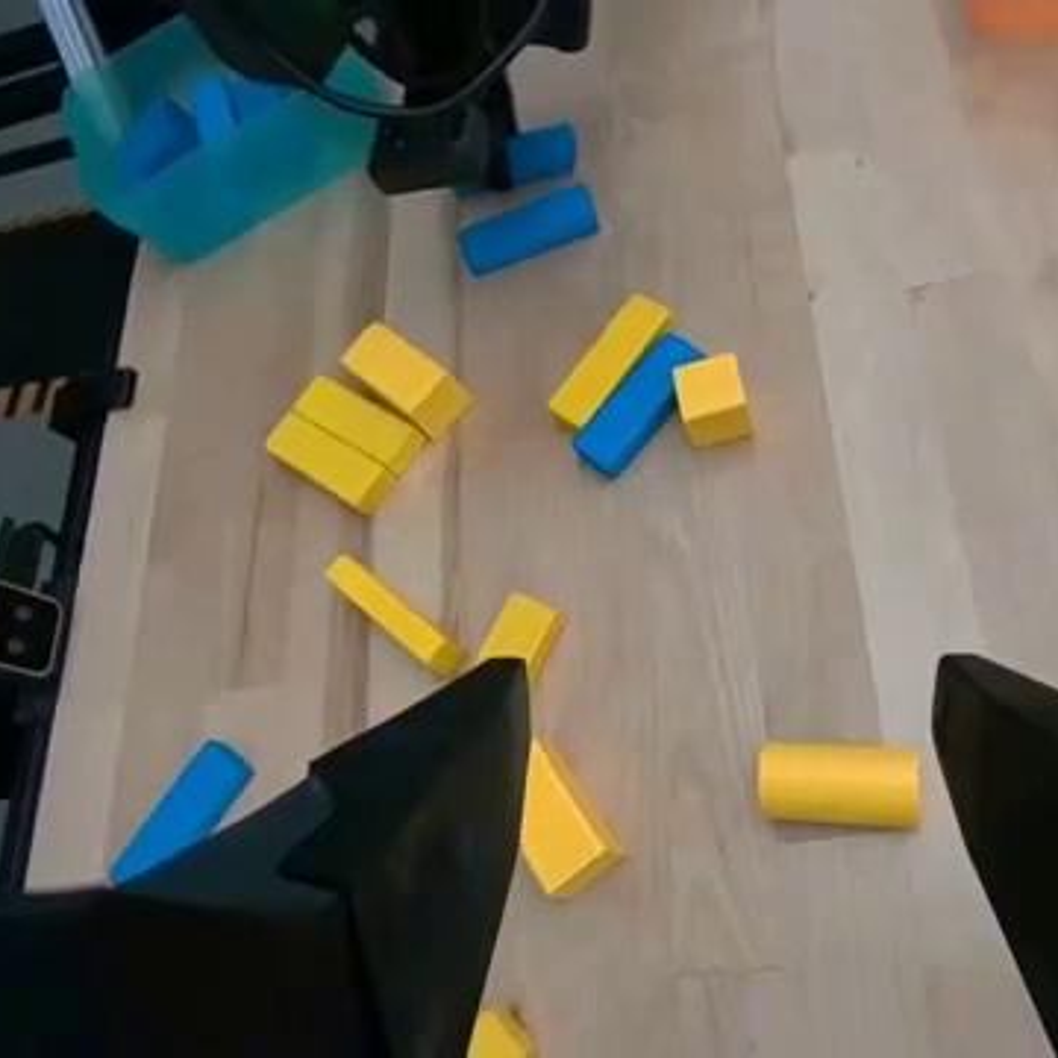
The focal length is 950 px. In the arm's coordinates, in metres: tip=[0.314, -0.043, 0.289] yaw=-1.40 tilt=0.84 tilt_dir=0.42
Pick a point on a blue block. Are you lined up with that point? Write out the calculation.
Blue block: at (633, 412)
Spot straight below the gripper: (876, 898)
Error right in the picture ≈ -0.092 m
Error up in the picture ≈ 0.218 m
Picture right, in the arm's axes = (cos(yaw), sin(yaw)) = (cos(-1.40), sin(-1.40)) = (0.170, -0.985)
Picture up, in the arm's axes = (-sin(yaw), cos(yaw)) = (0.985, 0.170)
Move = error right × picture right + error up × picture up = -0.092 × (0.170, -0.985) + 0.218 × (0.985, 0.170) = (0.199, 0.128) m
Target = tip + move = (0.314, -0.043) + (0.199, 0.128) = (0.513, 0.085) m
Length of the move = √(0.199² + 0.128²) = 0.237 m
Lined up (within 0.02 m)? 0.237 ≥ 0.02, so no
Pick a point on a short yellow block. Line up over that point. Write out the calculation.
Short yellow block: at (386, 362)
Spot straight below the gripper: (876, 898)
Error right in the picture ≈ -0.220 m
Error up in the picture ≈ 0.258 m
Picture right, in the arm's axes = (cos(yaw), sin(yaw)) = (cos(-1.40), sin(-1.40)) = (0.170, -0.985)
Picture up, in the arm's axes = (-sin(yaw), cos(yaw)) = (0.985, 0.170)
Move = error right × picture right + error up × picture up = -0.220 × (0.170, -0.985) + 0.258 × (0.985, 0.170) = (0.217, 0.261) m
Target = tip + move = (0.314, -0.043) + (0.217, 0.261) = (0.531, 0.218) m
Length of the move = √(0.217² + 0.261²) = 0.339 m
Lined up before the move (within 0.02 m)? 0.339 ≥ 0.02, so no
